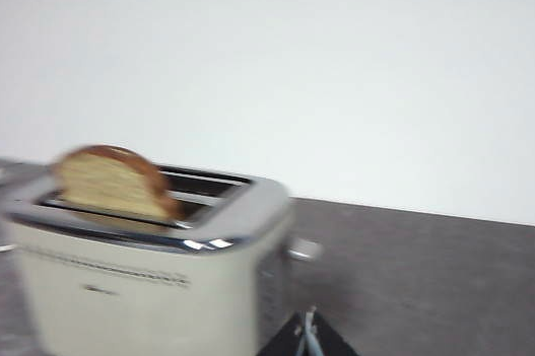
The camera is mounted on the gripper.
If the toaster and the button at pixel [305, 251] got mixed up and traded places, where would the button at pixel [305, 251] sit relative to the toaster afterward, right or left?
Left
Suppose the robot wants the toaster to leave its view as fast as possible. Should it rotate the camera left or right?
Right
